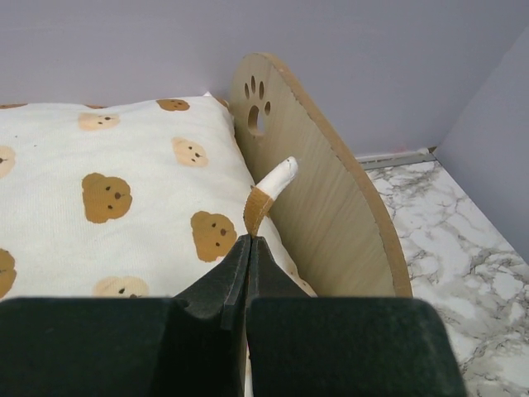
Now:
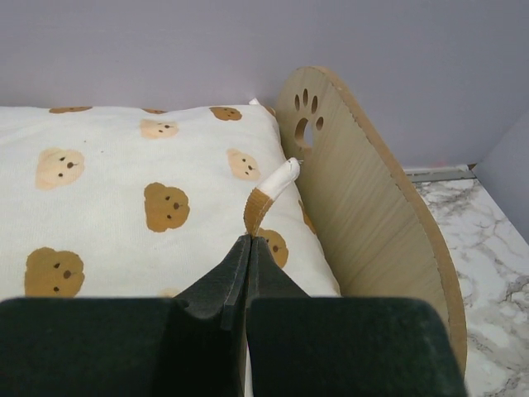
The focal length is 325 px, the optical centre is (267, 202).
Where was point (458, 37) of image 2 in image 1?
[401, 21]
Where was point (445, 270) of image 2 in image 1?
[387, 233]
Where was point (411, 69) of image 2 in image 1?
[360, 54]
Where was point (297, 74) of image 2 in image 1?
[244, 62]
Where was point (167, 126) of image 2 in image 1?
[107, 118]
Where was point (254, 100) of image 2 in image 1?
[206, 93]
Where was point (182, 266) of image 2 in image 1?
[123, 255]
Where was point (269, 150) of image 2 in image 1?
[219, 138]
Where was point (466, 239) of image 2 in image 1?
[430, 218]
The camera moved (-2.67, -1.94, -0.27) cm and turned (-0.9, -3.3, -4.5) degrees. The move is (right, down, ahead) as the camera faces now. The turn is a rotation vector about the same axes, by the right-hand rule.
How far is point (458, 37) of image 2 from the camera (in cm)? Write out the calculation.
Match in image 1: (401, 21)
Lens distortion: small
With the camera's turn undone = (401, 21) rotated by (0.9, 3.3, 4.5) degrees = (439, 21)
Shift in x = 439 - 458 = -19 px
Pixels from centre = 439 - 267 = 172 px
Depth = (focal length * move right - pixels from centre * move ahead) / shift = (325 * (-2.67) - 172 * (-0.27)) / (-19) = (-867.75 - (-46.44)) / (-19) = -821.31 / (-19) = 43.2 cm
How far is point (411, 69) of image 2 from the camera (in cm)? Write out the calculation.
Match in image 1: (360, 54)
Lens distortion: small
With the camera's turn undone = (360, 54) rotated by (0.9, 3.3, 4.5) degrees = (393, 54)
Shift in x = 393 - 411 = -18 px
Pixels from centre = 393 - 267 = 126 px
Depth = (focal length * move right - pixels from centre * move ahead) / shift = (325 * (-2.67) - 126 * (-0.27)) / (-18) = (-867.75 - (-34.02)) / (-18) = -833.73 / (-18) = 46.3 cm
